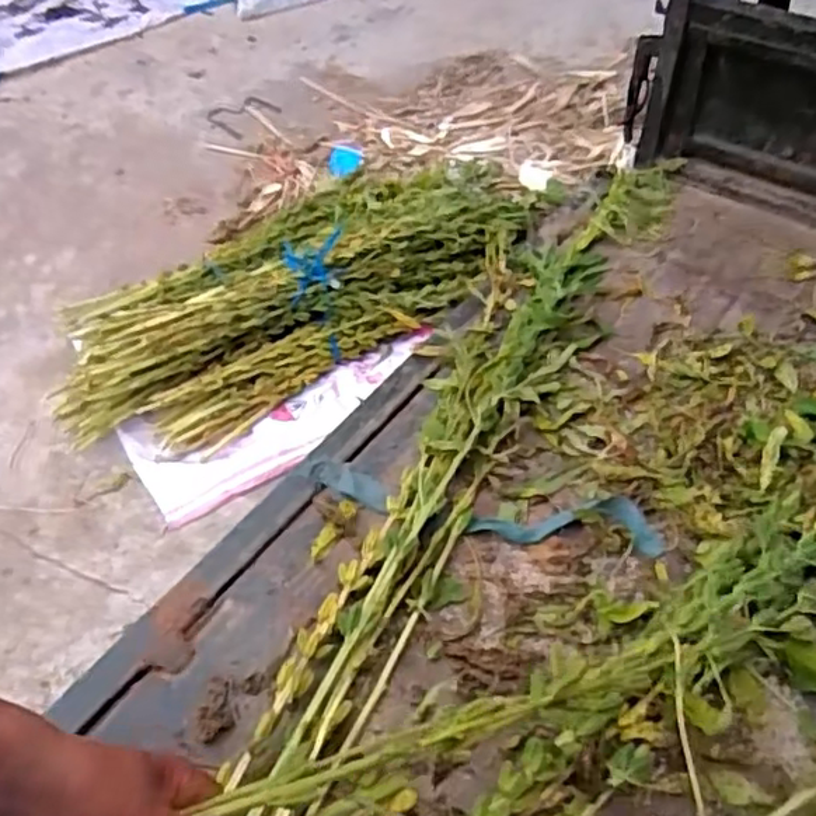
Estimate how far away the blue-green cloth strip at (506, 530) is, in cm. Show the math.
Edges: (324, 488), (656, 528)
Real size ≈ 37.0 cm
Size in the image = √((656 − 324)² + (528 − 488)²) = 334 px
Focal length ≈ 810 px
Distance = focal length × real size / size in the image = 810 × 37.0 / 334 = 89.7 cm
